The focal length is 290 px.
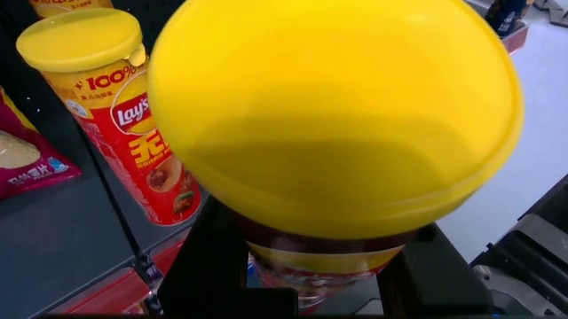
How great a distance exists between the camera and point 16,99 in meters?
0.377

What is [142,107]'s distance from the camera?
197 millimetres

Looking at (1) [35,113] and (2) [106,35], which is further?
(1) [35,113]

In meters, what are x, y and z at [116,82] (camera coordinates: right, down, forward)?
(-0.101, -0.049, 0.177)

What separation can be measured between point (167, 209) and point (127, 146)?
0.301 feet

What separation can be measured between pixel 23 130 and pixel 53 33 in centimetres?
23.8

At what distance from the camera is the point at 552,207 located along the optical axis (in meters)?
0.440

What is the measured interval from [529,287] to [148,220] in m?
0.494

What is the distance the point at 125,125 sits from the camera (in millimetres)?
198

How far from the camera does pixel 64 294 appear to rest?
27.0 centimetres

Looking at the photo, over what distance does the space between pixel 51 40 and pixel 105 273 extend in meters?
0.216

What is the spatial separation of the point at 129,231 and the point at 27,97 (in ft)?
0.813

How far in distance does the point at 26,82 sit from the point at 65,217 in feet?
0.644

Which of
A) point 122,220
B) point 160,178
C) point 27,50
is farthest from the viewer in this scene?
point 122,220

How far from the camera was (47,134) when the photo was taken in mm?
395

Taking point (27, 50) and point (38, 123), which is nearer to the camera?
point (27, 50)

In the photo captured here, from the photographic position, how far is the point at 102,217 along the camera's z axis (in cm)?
32.2

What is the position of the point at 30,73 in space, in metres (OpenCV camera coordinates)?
(-0.325, -0.116, 0.374)

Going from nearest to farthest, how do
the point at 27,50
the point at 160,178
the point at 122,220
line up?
the point at 27,50 → the point at 160,178 → the point at 122,220

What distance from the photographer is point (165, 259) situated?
0.299m

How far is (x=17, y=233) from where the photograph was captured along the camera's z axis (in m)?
0.308

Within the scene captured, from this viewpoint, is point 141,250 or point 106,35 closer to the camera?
point 106,35

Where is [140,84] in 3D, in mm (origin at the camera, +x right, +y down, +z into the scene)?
(-92, -51, 188)
